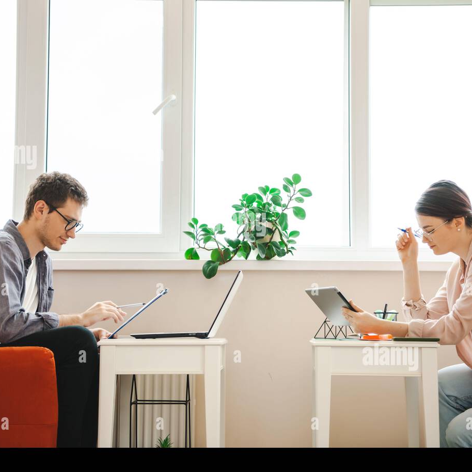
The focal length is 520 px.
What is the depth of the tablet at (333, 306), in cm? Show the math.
Edge pixels: (317, 287), (348, 325)
Actual size ≈ 17.7 cm
Size in pixels = √((348 − 317)² + (325 − 287)²) = 49 px
Depth = focal length × actual size / size in pixels = 520 × 17.7 / 49 = 187.8 cm
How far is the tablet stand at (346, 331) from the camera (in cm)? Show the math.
Edge pixels: (316, 329), (397, 319)
Actual size ≈ 35.6 cm
Size in pixels = √((397 − 316)² + (329 − 319)²) = 82 px
Depth = focal length × actual size / size in pixels = 520 × 35.6 / 82 = 225.8 cm
